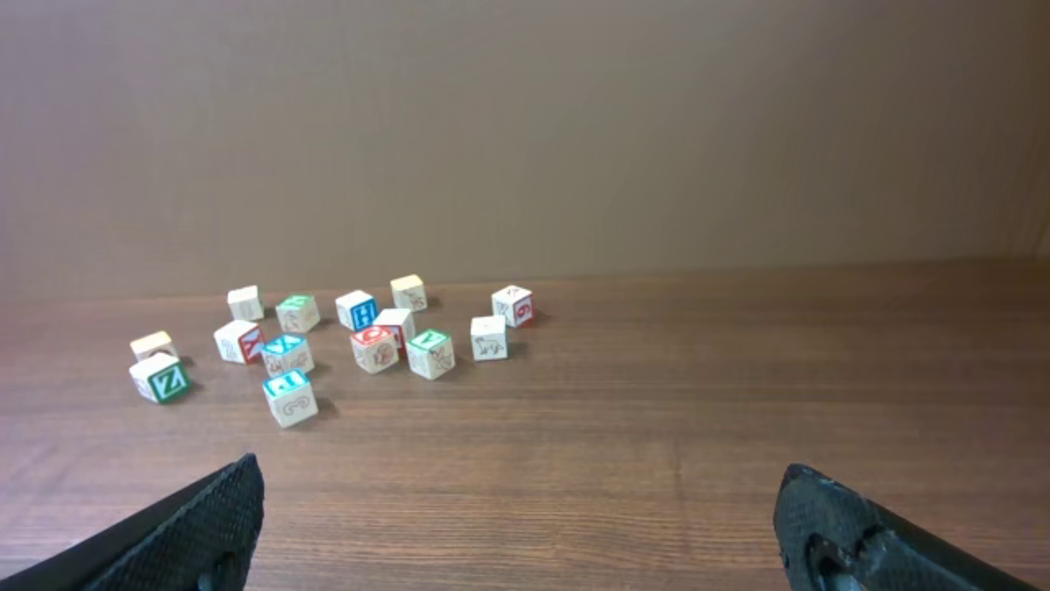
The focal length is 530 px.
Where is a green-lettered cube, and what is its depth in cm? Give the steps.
Position in the image: (158, 371)
Edge pixels: (150, 356), (170, 399)
Span in the image = sqrt((170 - 150)**2 + (399 - 356)**2) = 47 px
True span ~ 4.2 cm
Depth = focal length * true span / span in the image = 530 * 4.2 / 47 = 47.4 cm
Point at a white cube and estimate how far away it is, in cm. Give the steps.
Position in the image: (289, 393)
Edge pixels: (282, 376), (299, 420)
Span in the image = sqrt((299 - 282)**2 + (420 - 376)**2) = 47 px
True span ~ 3.8 cm
Depth = focal length * true span / span in the image = 530 * 3.8 / 47 = 42.9 cm
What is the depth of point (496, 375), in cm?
45.7
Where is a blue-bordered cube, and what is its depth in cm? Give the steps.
Position in the image: (286, 352)
Edge pixels: (263, 357), (310, 352)
Span in the image = sqrt((310 - 263)**2 + (357 - 352)**2) = 47 px
True span ~ 4.0 cm
Depth = focal length * true span / span in the image = 530 * 4.0 / 47 = 45.1 cm
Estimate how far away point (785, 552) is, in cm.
9.2
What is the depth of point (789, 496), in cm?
9.1
